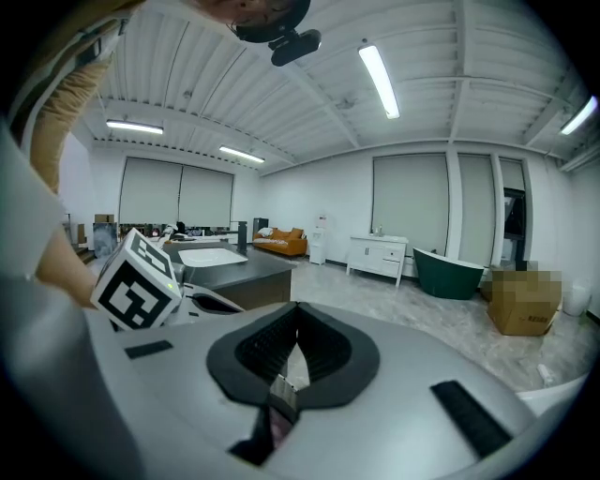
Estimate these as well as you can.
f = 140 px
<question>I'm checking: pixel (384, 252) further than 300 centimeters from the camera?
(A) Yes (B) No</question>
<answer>B</answer>
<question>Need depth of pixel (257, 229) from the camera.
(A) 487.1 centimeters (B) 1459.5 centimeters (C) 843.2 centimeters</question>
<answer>A</answer>
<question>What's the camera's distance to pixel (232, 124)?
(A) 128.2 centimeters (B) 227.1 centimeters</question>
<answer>B</answer>
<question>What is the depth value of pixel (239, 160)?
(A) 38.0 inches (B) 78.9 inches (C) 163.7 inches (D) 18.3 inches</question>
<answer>C</answer>
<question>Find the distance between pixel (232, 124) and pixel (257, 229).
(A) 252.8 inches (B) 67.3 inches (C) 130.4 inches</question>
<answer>C</answer>
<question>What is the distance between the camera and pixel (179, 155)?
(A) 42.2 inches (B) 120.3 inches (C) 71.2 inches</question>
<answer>B</answer>
